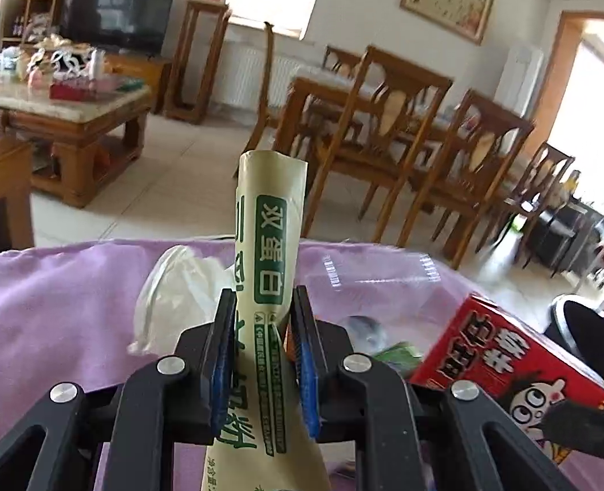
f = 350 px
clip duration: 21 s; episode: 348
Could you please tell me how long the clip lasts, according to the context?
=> The clip lasts 21 seconds.
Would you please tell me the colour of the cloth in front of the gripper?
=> Light purple
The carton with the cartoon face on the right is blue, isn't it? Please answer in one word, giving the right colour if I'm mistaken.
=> Red
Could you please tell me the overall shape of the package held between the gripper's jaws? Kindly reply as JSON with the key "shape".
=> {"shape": "long and tube-like"}
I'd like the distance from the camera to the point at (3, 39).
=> 8 feet
